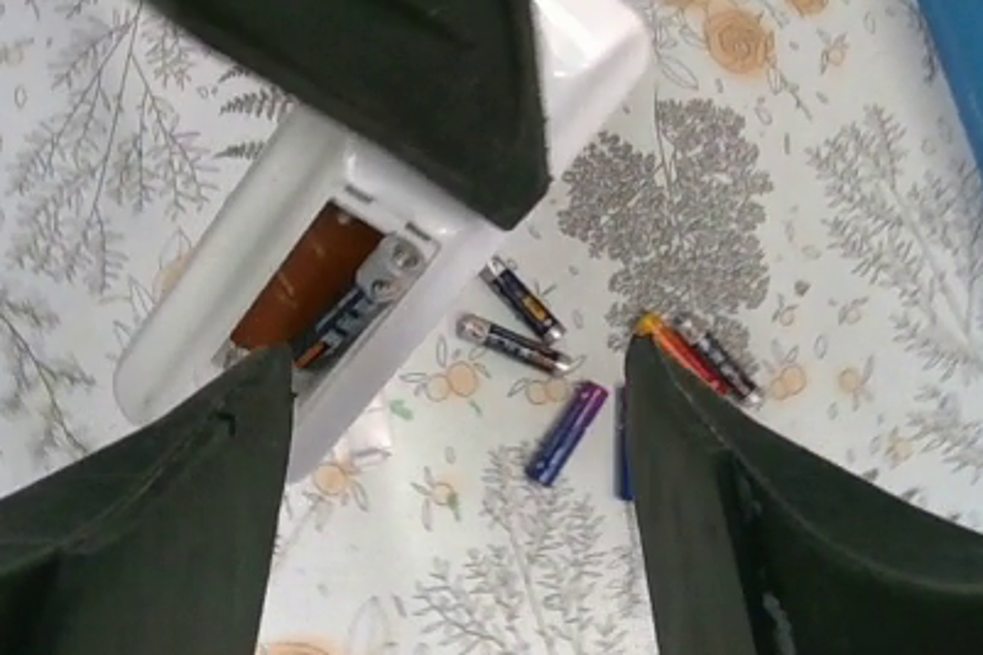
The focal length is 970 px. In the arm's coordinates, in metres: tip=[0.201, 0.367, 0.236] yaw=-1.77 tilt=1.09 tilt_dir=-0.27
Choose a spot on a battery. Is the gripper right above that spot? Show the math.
Battery: at (386, 273)
Spot straight below the gripper: (384, 414)
Gap right in the picture ≈ -0.010 m
Gap up in the picture ≈ 0.019 m
Picture right, in the arm's axes = (cos(yaw), sin(yaw)) = (cos(-1.77), sin(-1.77)) = (-0.198, -0.980)
Picture up, in the arm's axes = (-sin(yaw), cos(yaw)) = (0.980, -0.198)
Move = gap right × picture right + gap up × picture up = -0.010 × (-0.198, -0.980) + 0.019 × (0.980, -0.198) = (0.021, 0.006) m
New position = tip + move = (0.201, 0.367) + (0.021, 0.006) = (0.222, 0.373) m
Length of the move = √(0.021² + 0.006²) = 0.022 m
Lined up (within 0.02 m)? 0.022 ≥ 0.02, so no
